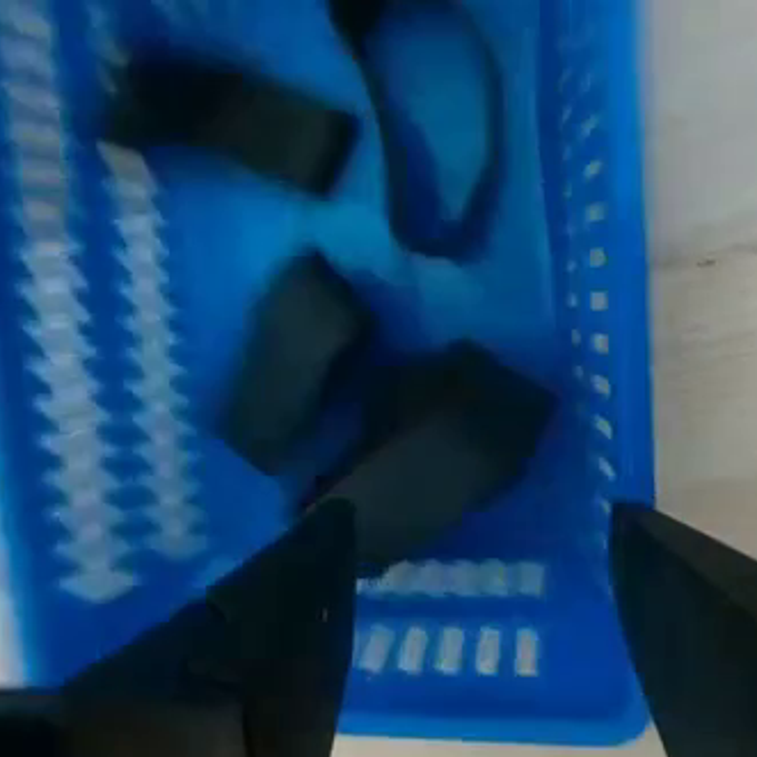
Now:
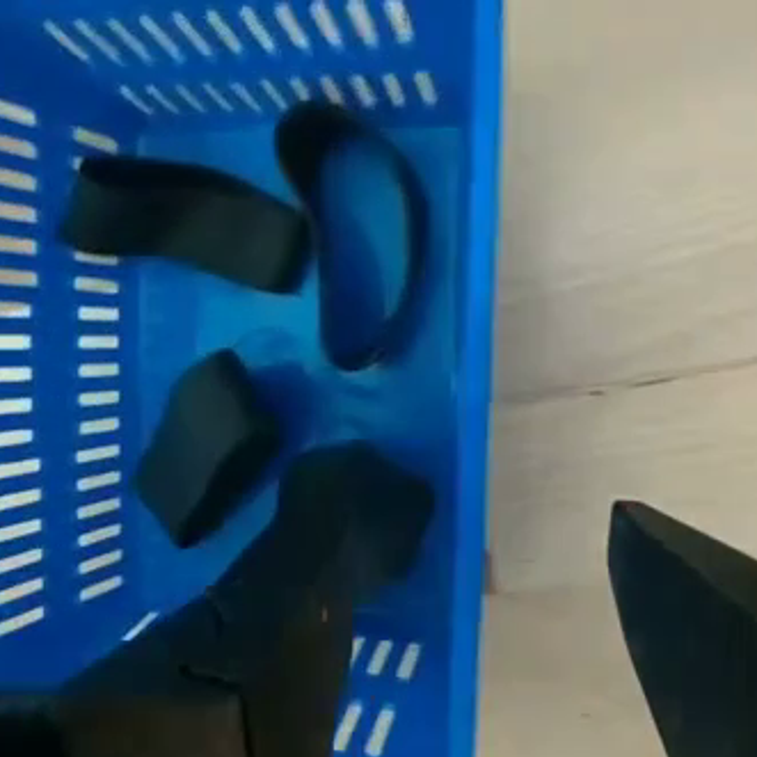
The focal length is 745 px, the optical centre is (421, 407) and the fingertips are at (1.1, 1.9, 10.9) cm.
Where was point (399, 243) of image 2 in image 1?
[475, 117]
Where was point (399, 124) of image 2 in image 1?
out of view
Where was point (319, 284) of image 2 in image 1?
[384, 171]
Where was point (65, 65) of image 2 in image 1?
out of view
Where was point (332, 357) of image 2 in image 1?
[416, 248]
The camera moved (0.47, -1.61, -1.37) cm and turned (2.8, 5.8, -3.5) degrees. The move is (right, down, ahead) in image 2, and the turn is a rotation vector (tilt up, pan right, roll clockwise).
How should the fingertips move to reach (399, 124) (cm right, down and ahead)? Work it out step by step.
Match in image 1: out of view, so can't triangulate
Depth ≈ 17.2 cm
Right of the camera = (x - centre x) * depth / focal length = (399 - 421) * 17.2 / 745 = -0.5 cm
Down from the camera = (y - centre y) * depth / focal length = (124 - 407) * 17.2 / 745 = -6.5 cm
Offset = (right, down, depth) - fingertips = (-0.5, -6.5, 17.2) - (1.1, 1.9, 10.9) = (-1.6, -8.4, 6.3) cm
Between the fingers? no
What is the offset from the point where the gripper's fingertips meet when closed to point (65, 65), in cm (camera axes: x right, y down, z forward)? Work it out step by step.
Match in image 1: out of view, so can't triangulate
Depth ≈ 15.8 cm
Right of the camera = (x - centre x) * depth / focal length = (65 - 421) * 15.8 / 745 = -7.6 cm
Down from the camera = (y - centre y) * depth / focal length = (65 - 407) * 15.8 / 745 = -7.3 cm
Offset = (right, down, depth) - fingertips = (-7.6, -7.3, 15.8) - (1.1, 1.9, 10.9) = (-8.7, -9.2, 4.9) cm
Between the fingers? no
